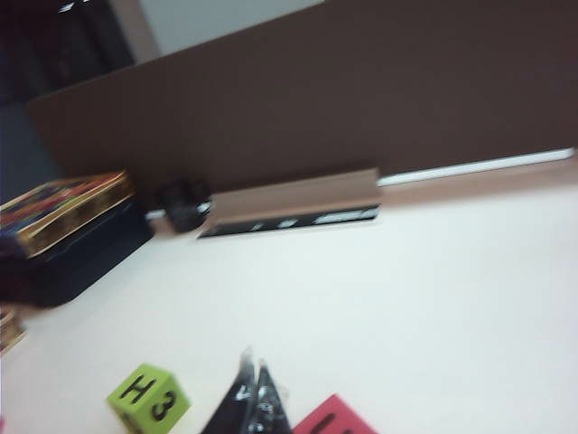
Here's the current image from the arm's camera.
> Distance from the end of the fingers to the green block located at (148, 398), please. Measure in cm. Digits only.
36.3
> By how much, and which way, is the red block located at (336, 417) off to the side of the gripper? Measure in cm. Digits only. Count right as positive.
+3.9
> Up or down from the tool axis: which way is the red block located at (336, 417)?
down
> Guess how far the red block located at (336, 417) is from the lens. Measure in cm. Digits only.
31.9
